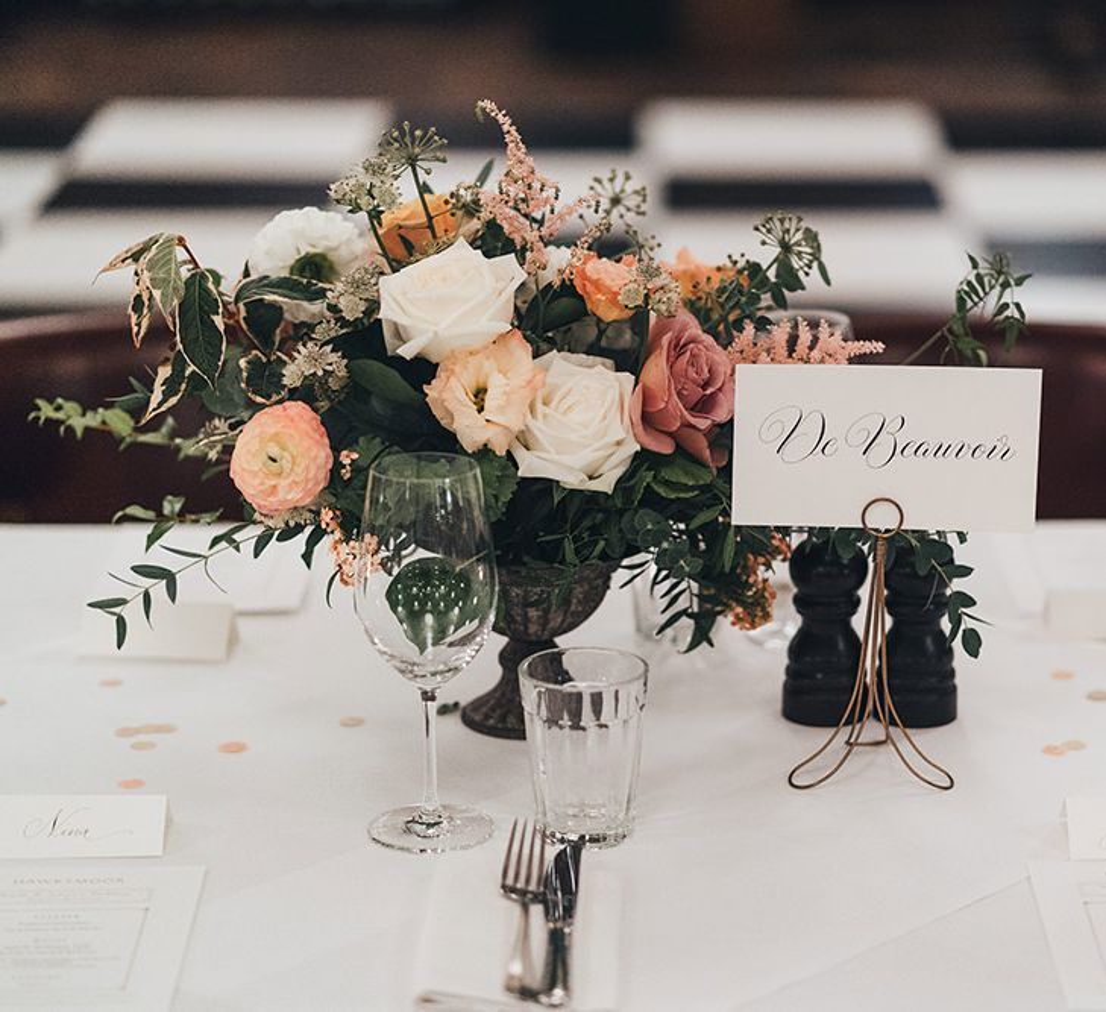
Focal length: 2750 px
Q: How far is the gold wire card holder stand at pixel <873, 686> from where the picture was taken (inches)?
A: 62.3 in
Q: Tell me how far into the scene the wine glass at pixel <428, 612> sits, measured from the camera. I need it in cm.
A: 143.6 cm
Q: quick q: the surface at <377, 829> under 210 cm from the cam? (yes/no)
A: Yes
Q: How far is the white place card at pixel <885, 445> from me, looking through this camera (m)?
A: 1.521 m
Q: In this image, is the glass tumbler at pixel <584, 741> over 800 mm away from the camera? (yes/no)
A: Yes
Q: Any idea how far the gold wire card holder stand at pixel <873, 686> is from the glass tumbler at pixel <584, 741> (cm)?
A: 21.1 cm
